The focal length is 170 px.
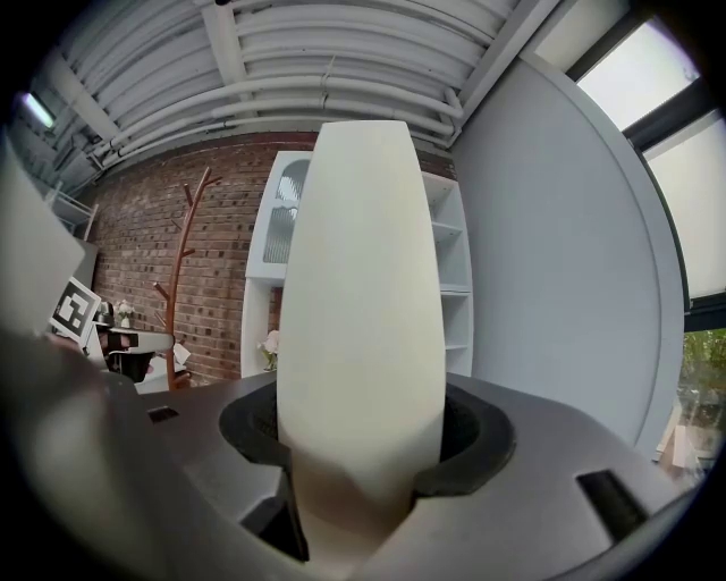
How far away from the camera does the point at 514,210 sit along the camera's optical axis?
750 mm

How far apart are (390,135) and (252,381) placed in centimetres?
18.1

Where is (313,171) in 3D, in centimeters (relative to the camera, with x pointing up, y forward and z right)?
(7.2, 9.3, -3.2)

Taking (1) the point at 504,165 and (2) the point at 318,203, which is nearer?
(2) the point at 318,203

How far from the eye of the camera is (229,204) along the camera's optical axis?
2.927ft

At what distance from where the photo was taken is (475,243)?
108.8 centimetres

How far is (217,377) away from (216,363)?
0.084m

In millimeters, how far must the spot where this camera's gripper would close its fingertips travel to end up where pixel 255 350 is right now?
747

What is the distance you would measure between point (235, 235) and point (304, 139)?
3.009 feet

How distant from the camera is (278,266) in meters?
0.601

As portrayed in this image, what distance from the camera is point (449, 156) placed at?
4.165 feet

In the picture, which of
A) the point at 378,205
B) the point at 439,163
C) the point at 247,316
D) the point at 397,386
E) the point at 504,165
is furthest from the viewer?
the point at 439,163

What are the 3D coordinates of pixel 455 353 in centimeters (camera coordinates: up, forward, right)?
(-33.7, 77.9, 45.8)

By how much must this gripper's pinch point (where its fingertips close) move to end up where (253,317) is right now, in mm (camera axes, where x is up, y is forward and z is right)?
(-72, 529, -458)

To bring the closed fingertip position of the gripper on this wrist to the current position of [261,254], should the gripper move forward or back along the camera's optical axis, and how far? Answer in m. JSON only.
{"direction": "forward", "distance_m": 0.490}

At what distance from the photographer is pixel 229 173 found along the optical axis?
914mm

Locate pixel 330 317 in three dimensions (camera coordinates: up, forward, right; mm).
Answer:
(-13, 72, -15)

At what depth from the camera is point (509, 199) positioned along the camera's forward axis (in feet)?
2.517

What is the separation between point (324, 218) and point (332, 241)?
0.049 ft

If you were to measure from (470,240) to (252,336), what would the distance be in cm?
146.8

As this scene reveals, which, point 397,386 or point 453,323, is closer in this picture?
point 397,386

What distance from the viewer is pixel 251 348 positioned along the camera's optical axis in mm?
603

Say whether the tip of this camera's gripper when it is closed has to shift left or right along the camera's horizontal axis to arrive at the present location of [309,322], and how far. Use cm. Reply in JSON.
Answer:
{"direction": "left", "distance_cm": 1.8}

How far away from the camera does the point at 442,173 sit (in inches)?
47.90

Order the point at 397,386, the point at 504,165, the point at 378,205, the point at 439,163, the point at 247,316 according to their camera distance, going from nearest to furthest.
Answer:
the point at 397,386, the point at 378,205, the point at 247,316, the point at 504,165, the point at 439,163

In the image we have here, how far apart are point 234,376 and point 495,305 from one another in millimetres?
1612

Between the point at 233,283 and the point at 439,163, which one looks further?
the point at 439,163
